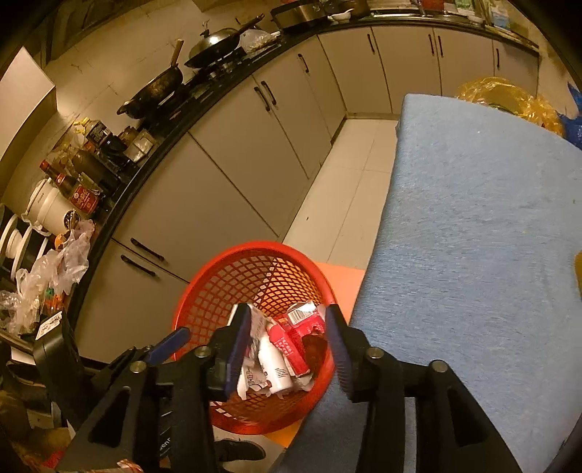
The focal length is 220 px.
**Question:** Camera distance of the spot at pixel (299, 184)? Roughly is fine.
**Answer:** Around 1159 millimeters.

**Question:** How much distance separates the camera from the spot at pixel (231, 331)? Roughly is fine.
**Answer:** Around 96 millimeters.

**Question:** Can you measure the spot at pixel (380, 326) to the spot at pixel (296, 185)? Roughly is fine.
**Answer:** Around 1051 millimeters.

